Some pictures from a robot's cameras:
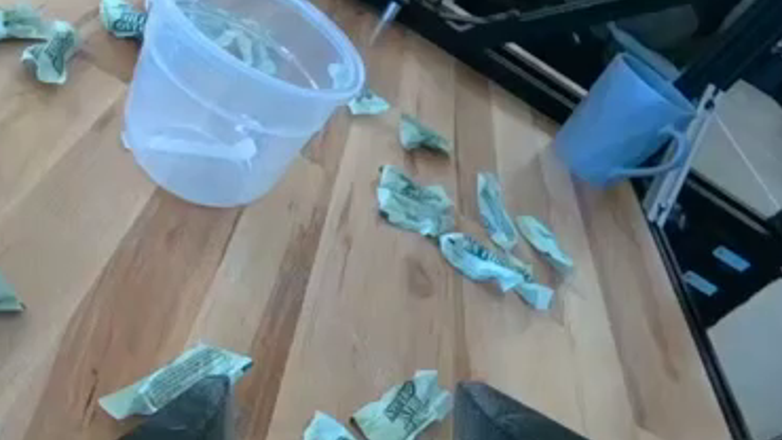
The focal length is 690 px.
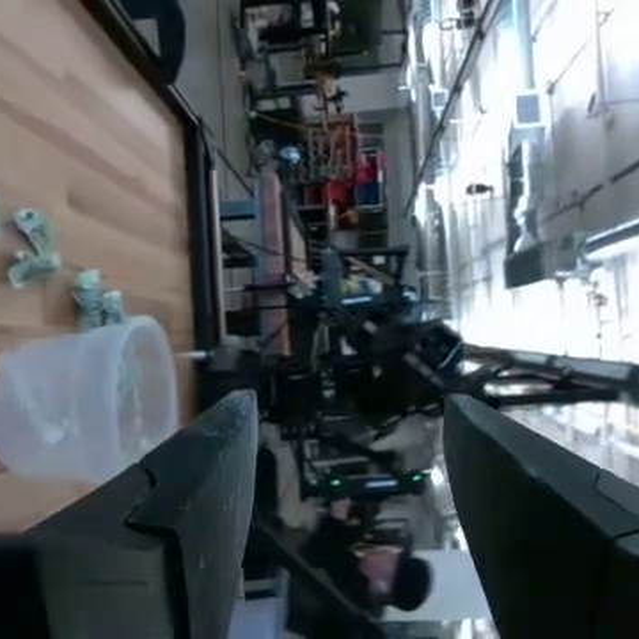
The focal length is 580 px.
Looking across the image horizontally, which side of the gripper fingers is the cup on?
left
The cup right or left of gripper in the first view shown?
left
